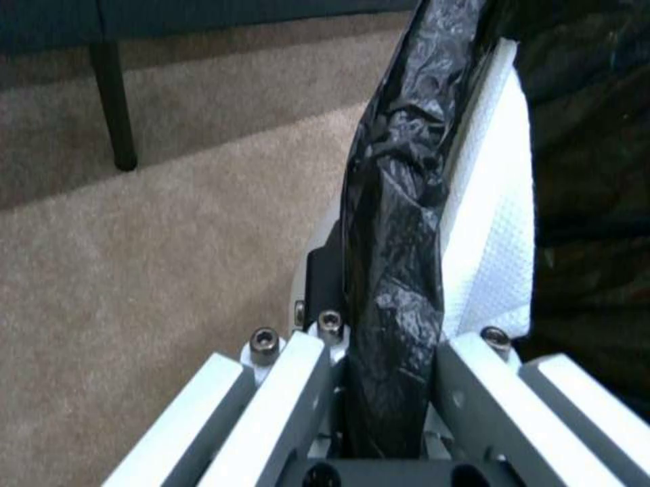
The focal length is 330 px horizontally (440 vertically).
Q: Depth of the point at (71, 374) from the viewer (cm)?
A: About 35.9 cm.
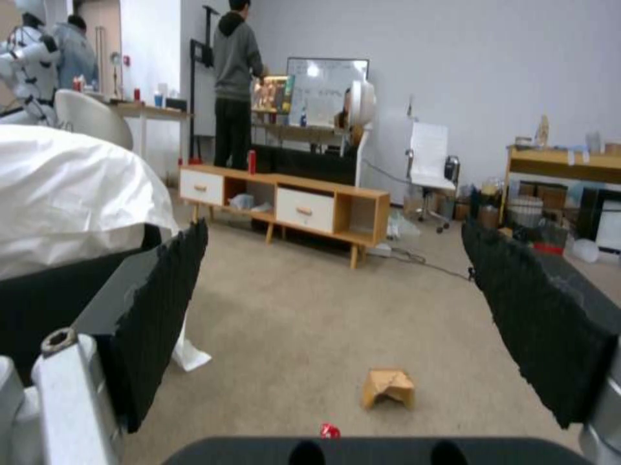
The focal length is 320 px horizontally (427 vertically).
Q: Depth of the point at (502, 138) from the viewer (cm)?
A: About 404.4 cm.
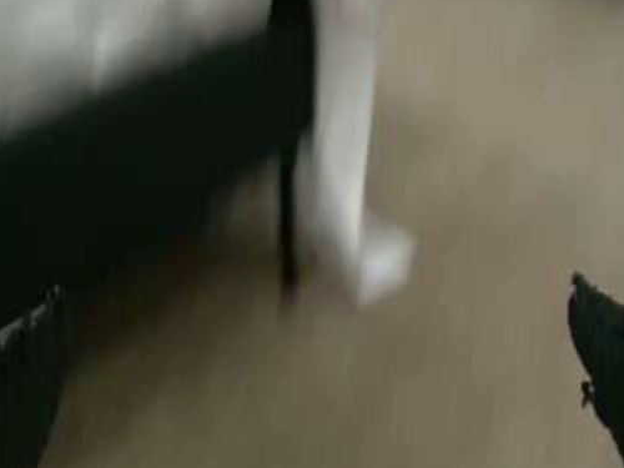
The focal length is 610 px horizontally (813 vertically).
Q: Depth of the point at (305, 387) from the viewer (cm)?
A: About 76.0 cm.
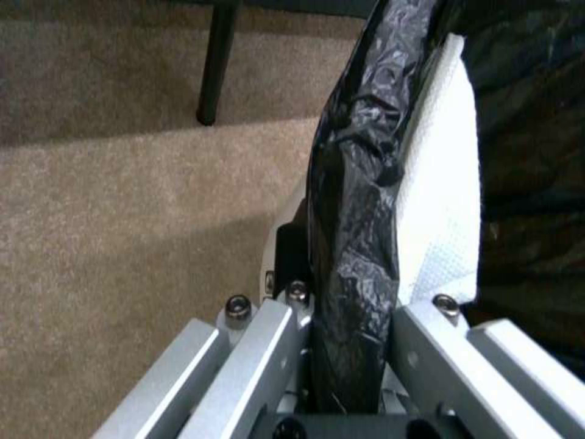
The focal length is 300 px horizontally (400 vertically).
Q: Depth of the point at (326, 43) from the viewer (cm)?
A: About 56.4 cm.
